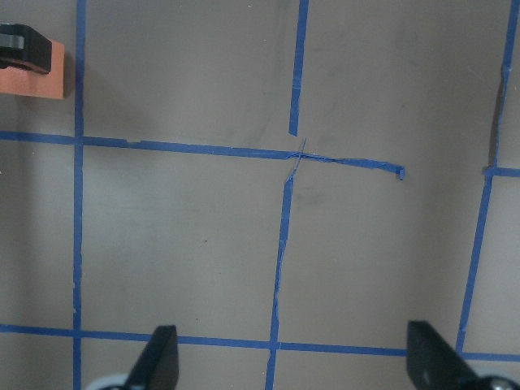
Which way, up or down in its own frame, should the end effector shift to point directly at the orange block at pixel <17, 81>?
Up

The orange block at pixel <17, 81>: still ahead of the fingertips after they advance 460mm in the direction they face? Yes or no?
No

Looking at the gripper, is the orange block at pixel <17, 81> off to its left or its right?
left

